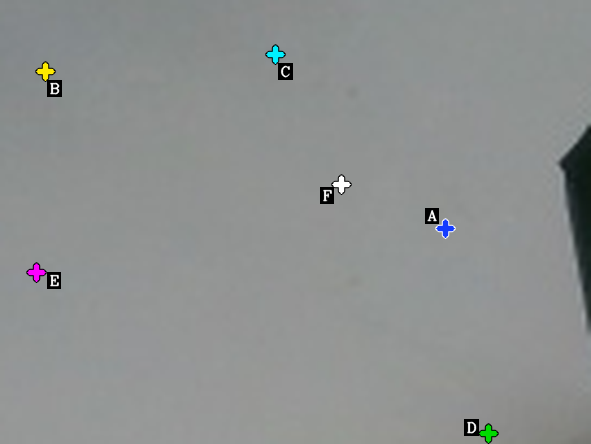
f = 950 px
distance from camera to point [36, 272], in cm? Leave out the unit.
22.9

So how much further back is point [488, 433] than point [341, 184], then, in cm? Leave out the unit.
8.7

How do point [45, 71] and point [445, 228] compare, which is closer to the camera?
point [45, 71]

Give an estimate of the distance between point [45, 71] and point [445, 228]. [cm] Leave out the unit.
10.4

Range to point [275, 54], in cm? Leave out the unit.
19.4

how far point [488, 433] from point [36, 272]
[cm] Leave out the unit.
15.9

